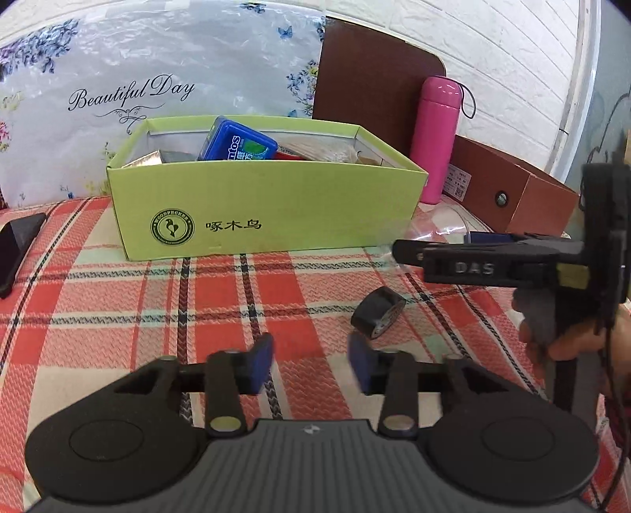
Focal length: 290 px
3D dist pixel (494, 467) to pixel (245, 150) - 24.6 centimetres
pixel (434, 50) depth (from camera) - 34.2 centimetres
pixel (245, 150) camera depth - 22.4 centimetres
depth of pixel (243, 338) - 18.3 centimetres
